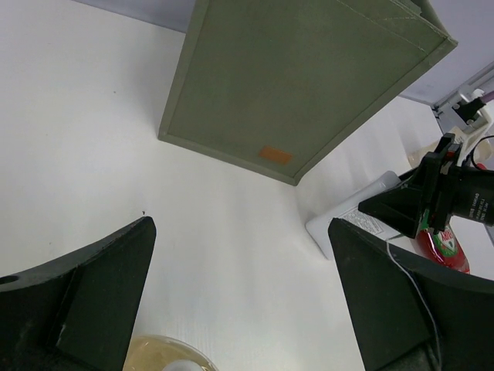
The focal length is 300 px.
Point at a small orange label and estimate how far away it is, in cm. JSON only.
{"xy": [268, 152], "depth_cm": 47.0}
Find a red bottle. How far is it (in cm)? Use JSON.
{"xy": [441, 247], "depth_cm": 55.7}
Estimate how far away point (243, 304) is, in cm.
40.1
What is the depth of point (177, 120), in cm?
42.6
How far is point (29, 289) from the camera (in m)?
0.064
